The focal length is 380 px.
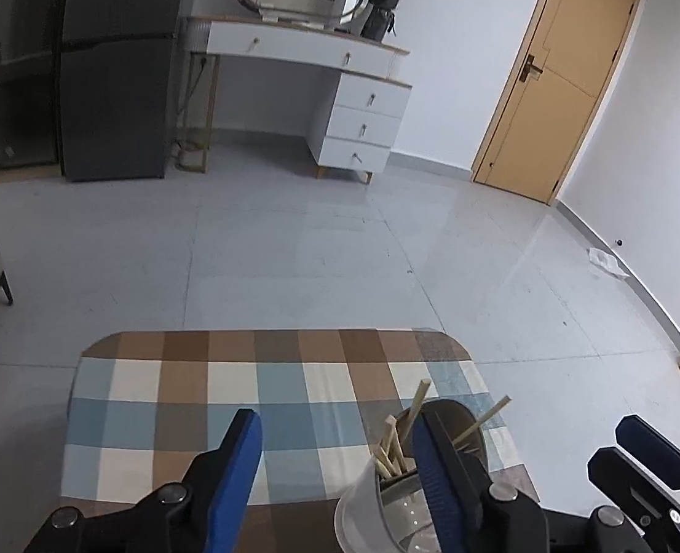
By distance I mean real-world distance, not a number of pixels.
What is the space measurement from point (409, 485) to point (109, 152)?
1657 millimetres

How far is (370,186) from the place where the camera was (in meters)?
1.943

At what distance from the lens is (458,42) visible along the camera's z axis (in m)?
1.873

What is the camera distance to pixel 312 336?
54.1 centimetres

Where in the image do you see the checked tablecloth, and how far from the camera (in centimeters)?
(164, 401), 39.8 centimeters

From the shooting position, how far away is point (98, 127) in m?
1.251

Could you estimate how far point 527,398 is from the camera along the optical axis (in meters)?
1.045

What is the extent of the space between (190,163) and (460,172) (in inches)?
68.80

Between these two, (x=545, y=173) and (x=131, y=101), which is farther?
(x=545, y=173)

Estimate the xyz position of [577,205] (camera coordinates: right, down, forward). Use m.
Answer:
(1.931, -0.644, 2.650)

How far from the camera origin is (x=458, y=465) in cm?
8.7

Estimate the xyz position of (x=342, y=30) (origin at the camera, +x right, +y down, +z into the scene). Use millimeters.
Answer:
(15, -1289, 1674)

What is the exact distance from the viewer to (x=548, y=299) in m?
1.566

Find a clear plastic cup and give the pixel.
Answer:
(379, 530)

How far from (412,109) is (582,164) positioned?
5.209ft

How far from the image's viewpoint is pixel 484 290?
4.777 ft

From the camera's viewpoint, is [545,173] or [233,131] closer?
[233,131]

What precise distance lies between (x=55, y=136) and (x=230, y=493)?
1861mm

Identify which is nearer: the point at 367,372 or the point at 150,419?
the point at 150,419
